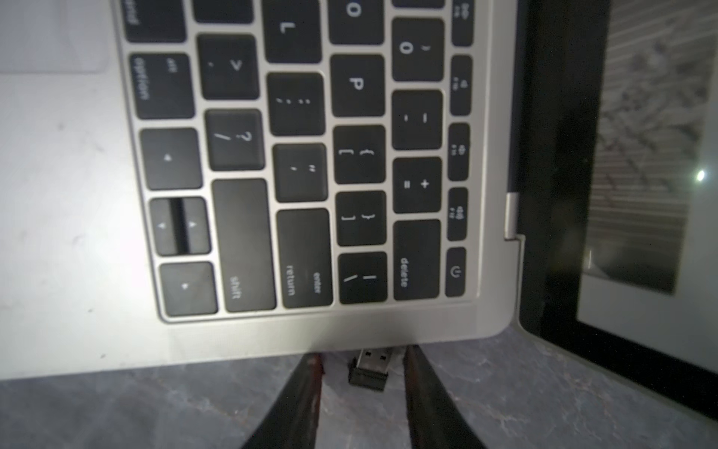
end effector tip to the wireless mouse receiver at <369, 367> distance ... 0.5 centimeters
